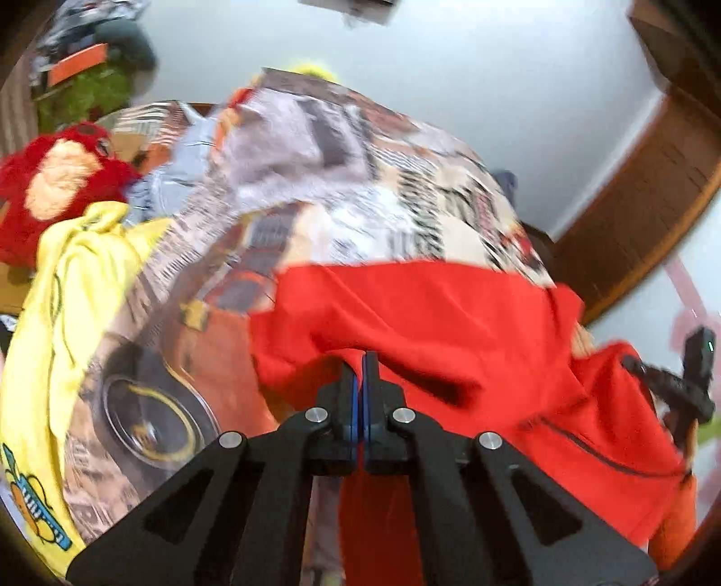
- Need to know the nearer one: the spot at pixel (260, 358) or the spot at pixel (314, 163).
[a] the spot at pixel (260, 358)
[b] the spot at pixel (314, 163)
- a
- Need to know the nearer one: the spot at pixel (315, 350) or the spot at pixel (368, 69).
[a] the spot at pixel (315, 350)
[b] the spot at pixel (368, 69)
- a
- Need to know the nearer one: the spot at pixel (324, 111) or the spot at pixel (260, 292).
[a] the spot at pixel (324, 111)
[b] the spot at pixel (260, 292)
- b
- Depth reading at the spot at pixel (229, 389)?
[a] 132 mm
[b] 215 mm
- b
- What is the distance between the spot at pixel (324, 111) and the spot at pixel (368, 69), measured point to point?
[a] 1376 mm
[b] 884 mm
- b
